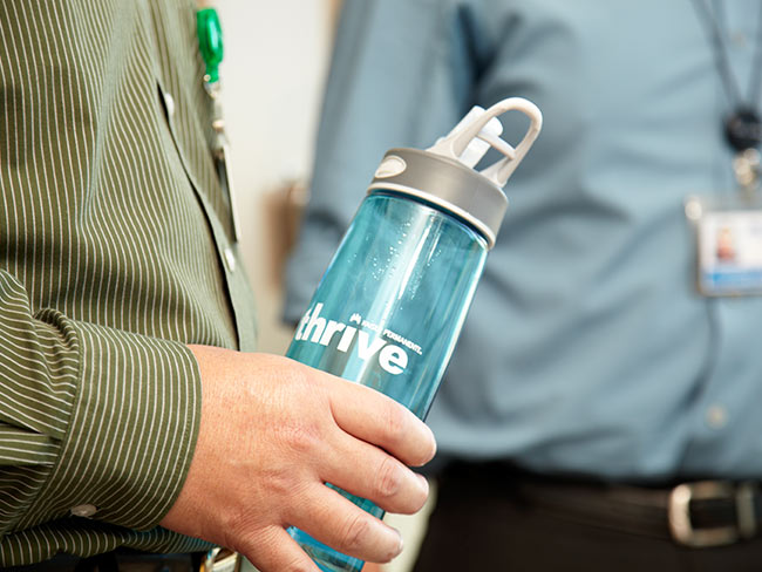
How long is the bottle lid in reality? Don't use digits.
Answer:
ten centimetres
Grasp planning: width of the bottle lid? Don't use digits.
Answer:
six centimetres
What would the shirt cuff at pixel 127,429 measure tip to tip? Don't use digits.
Answer:
nine centimetres
Does the width of the shirt cuff at pixel 127,429 exceed 8 centimetres? Answer yes or no.
Answer:
no
